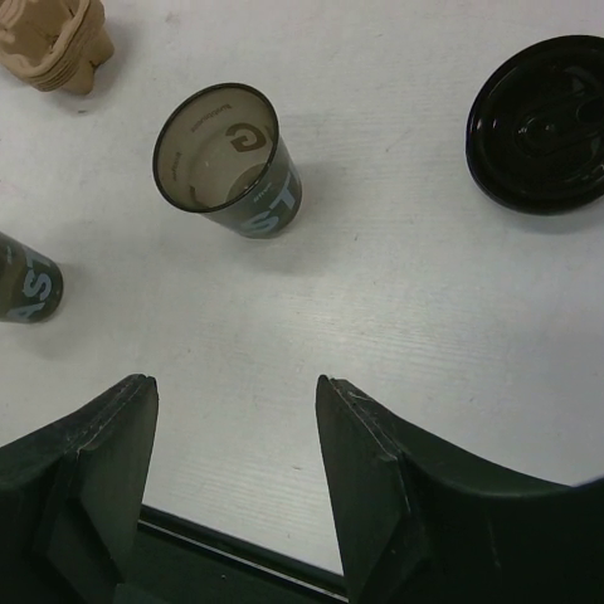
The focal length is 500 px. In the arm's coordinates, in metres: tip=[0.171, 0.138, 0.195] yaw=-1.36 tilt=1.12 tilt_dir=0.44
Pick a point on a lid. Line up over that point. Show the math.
Lid: pixel (554, 137)
Spot straight below the gripper: (360, 382)
Offset right in the picture: about 0.123 m
Offset up in the picture: about 0.135 m
Picture right, in the arm's axes = (cos(yaw), sin(yaw)) = (cos(-1.36), sin(-1.36)) = (0.209, -0.978)
Picture up, in the arm's axes = (-sin(yaw), cos(yaw)) = (0.978, 0.209)
Move = offset right * picture right + offset up * picture up = 0.123 * (0.209, -0.978) + 0.135 * (0.978, 0.209) = (0.158, -0.092) m
New position = tip + move = (0.171, 0.138) + (0.158, -0.092) = (0.329, 0.046) m
Length of the move = sqrt(0.158^2 + (-0.092)^2) = 0.183 m
Already lined up (within 0.02 m)? 0.183 >= 0.02, so no
